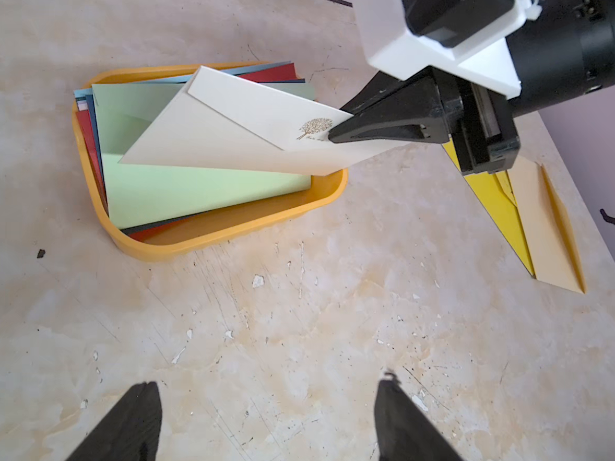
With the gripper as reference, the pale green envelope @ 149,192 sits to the left.
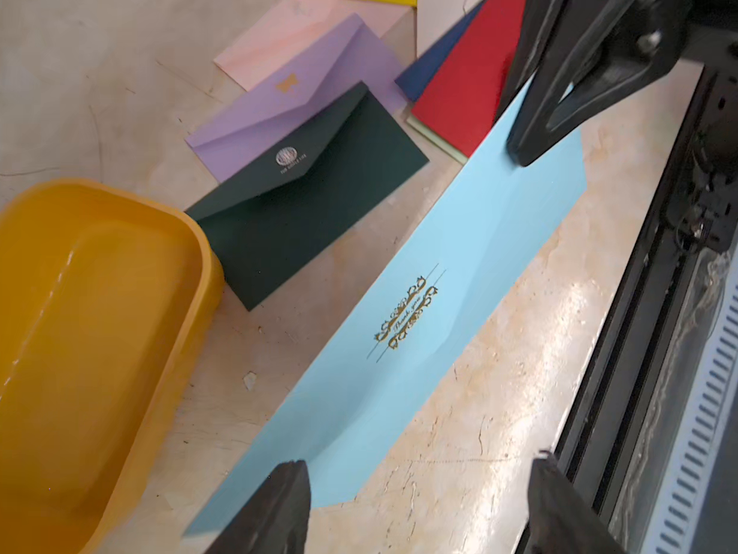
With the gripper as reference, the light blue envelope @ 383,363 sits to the left.
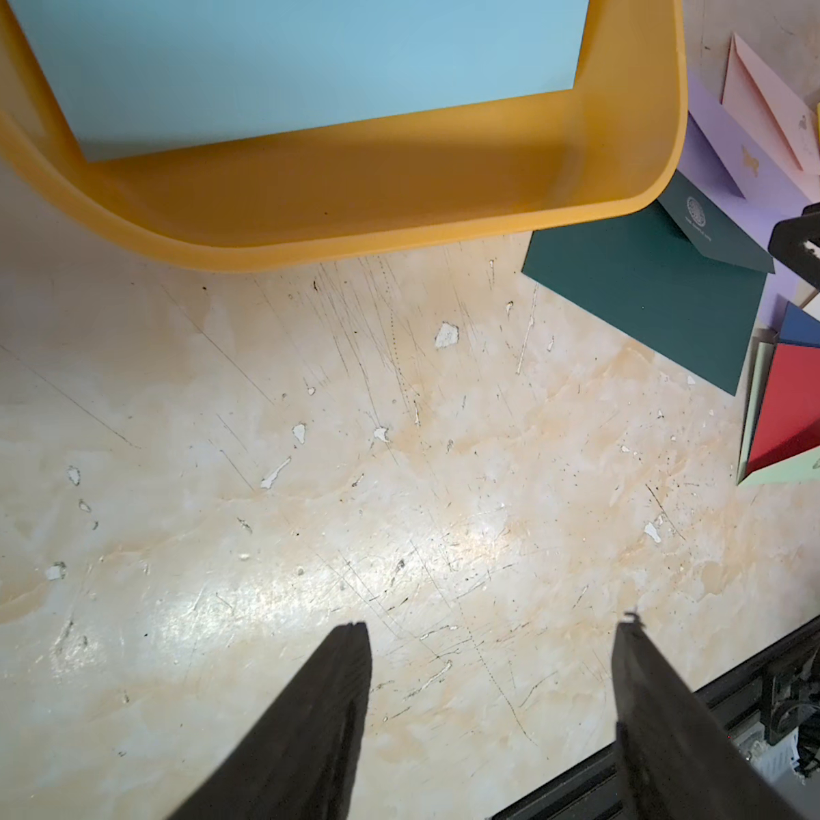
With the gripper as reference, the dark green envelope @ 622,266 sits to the right.
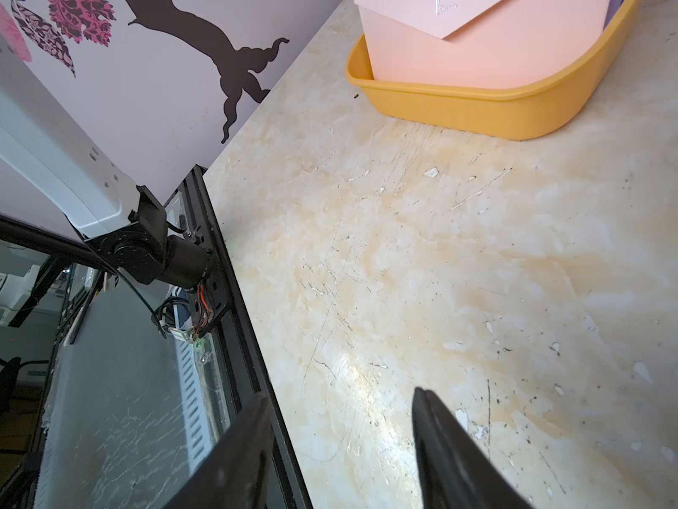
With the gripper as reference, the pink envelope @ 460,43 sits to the right.
